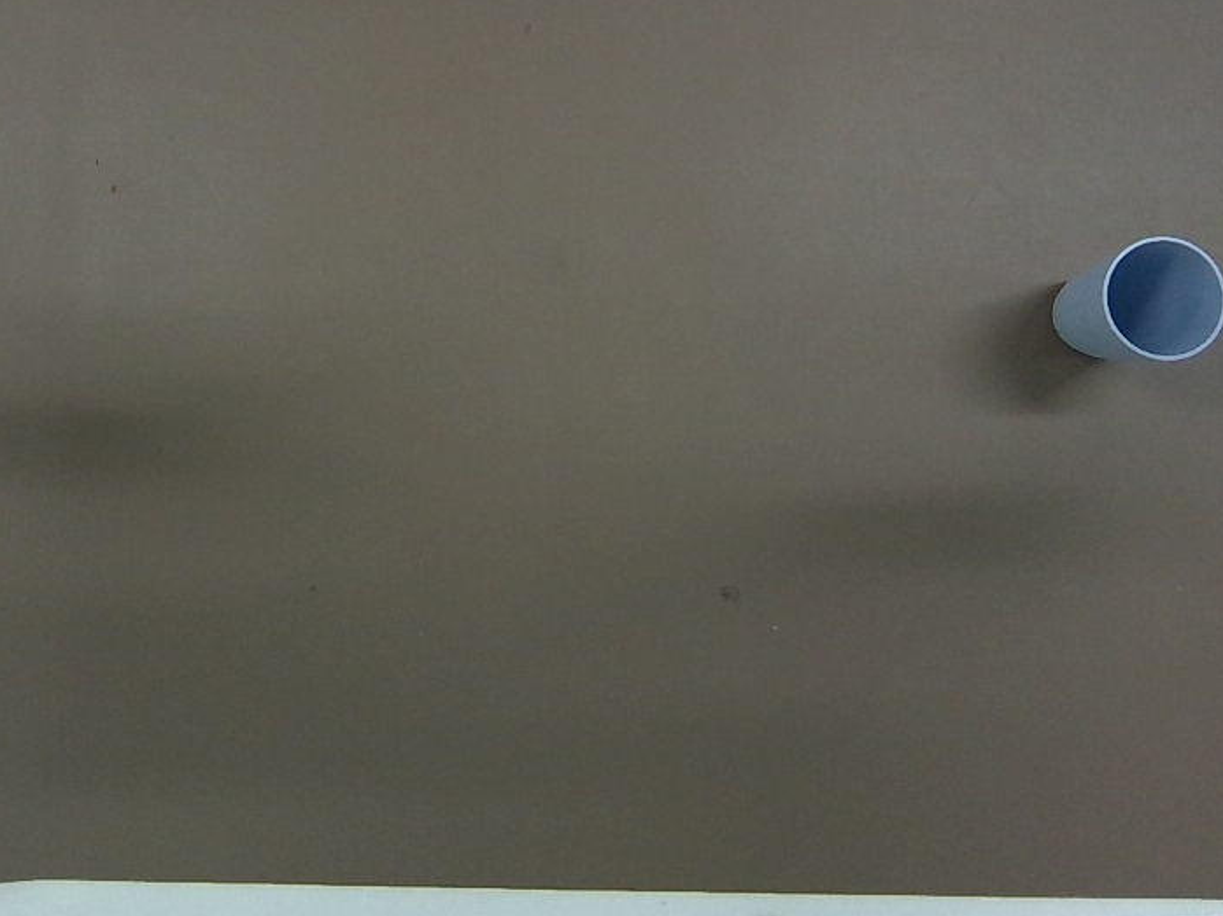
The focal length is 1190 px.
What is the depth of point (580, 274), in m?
0.855
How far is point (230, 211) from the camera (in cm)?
85.6
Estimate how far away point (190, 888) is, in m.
0.815
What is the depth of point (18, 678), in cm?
82.2
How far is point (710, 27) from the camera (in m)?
0.878
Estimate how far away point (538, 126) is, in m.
0.871
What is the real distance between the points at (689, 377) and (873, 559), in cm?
18.2
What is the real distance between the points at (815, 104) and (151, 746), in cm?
65.3
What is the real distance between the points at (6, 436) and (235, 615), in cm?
20.4
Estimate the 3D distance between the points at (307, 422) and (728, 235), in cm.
32.8
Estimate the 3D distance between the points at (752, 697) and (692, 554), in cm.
10.7
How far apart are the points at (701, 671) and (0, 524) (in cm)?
50.1
